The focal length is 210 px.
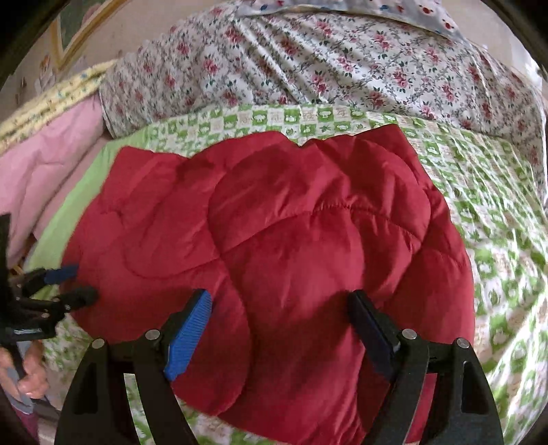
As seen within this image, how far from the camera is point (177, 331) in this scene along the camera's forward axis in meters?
0.071

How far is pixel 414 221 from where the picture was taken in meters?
0.131

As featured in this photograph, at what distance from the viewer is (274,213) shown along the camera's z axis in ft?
0.474

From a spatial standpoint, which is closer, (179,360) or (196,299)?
(179,360)

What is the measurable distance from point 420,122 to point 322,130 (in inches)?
10.18

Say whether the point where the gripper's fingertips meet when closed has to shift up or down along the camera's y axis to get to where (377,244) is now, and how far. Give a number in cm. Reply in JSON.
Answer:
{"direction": "up", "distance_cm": 3.0}

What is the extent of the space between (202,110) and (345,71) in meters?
0.402

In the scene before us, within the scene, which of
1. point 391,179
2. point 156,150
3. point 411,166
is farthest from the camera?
point 156,150

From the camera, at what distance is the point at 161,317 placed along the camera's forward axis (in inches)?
4.40

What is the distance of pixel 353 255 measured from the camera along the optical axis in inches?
4.91

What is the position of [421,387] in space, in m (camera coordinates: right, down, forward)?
(0.043, 0.046, 0.039)

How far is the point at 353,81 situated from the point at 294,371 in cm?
54.5

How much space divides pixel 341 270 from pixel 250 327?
62 mm

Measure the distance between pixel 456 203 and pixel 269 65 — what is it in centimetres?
49.2

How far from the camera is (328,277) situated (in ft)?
0.382

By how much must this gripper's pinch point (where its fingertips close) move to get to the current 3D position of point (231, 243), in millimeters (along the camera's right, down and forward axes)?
(-32, -31, 8)

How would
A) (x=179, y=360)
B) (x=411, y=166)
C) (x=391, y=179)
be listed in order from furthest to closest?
1. (x=411, y=166)
2. (x=391, y=179)
3. (x=179, y=360)

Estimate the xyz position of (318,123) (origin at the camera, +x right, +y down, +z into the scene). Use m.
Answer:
(0.094, -0.259, 0.439)

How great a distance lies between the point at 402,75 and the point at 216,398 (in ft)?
2.131

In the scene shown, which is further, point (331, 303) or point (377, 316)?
point (331, 303)

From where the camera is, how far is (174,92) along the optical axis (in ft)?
1.514

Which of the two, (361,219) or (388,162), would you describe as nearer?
(361,219)

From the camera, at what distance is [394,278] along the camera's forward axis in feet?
0.373

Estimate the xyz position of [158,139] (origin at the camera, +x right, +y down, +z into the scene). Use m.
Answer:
(-0.382, -0.305, 0.546)

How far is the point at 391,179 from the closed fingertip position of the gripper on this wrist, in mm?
125

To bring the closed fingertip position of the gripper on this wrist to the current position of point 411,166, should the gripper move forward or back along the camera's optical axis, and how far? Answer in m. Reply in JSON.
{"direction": "forward", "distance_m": 0.042}

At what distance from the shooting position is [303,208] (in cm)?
14.7
